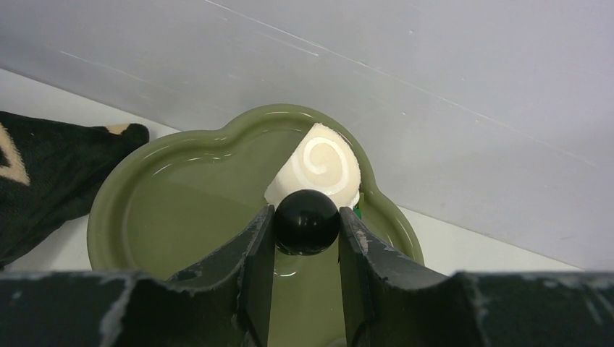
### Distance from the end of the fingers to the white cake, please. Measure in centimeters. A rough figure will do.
4 centimeters

